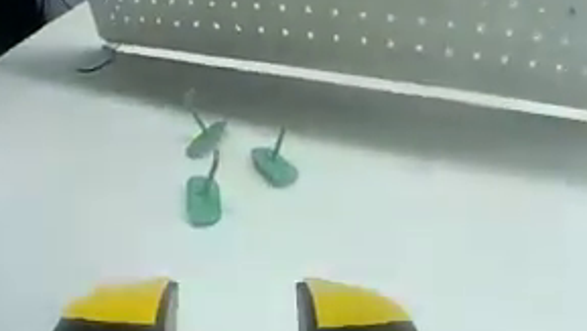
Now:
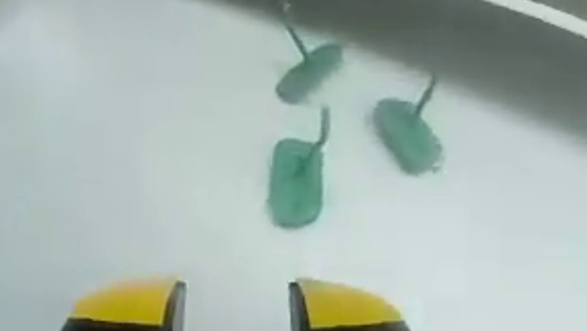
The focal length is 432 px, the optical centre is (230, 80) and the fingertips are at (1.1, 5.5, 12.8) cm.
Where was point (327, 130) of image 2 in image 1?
[216, 166]
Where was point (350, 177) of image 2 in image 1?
[238, 195]
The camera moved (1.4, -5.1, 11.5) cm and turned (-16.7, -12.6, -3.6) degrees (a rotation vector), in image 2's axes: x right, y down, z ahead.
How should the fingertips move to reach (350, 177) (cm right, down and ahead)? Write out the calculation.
In image 1: (238, 195)
Lens distortion: small
Without the rotation = (238, 195) rotated by (16.7, 12.6, 3.6) degrees = (330, 71)
Parallax in y = 71 - 177 = -106 px
Pixels from centre = 71 - 80 = -9 px
Depth = (focal length × move down - pixels from centre × move ahead) / parallax = (432 × (-5.1) - (-9) × 11.5) / (-106) = (-2203.2 - (-103.5)) / (-106) = -2099.7 / (-106) = 19.8 cm
Right of the camera ≈ 5.7 cm
Down from the camera ≈ 4.7 cm
From the fingertips = (right, down, depth) - fingertips = (5.7, 4.7, 19.8) - (1.1, 5.5, 12.8) = (4.6, -0.8, 7.0) cm
If I closed now, would that point be between the fingertips? no
